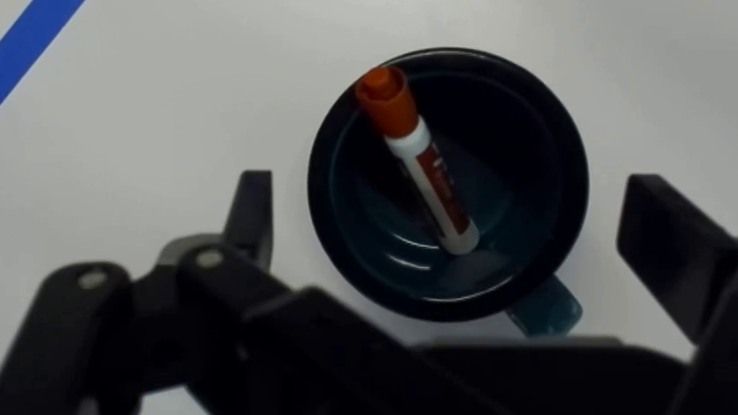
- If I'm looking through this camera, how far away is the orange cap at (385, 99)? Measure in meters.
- The depth is 0.227 m.
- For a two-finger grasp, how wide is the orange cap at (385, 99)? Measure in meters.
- roughly 0.017 m
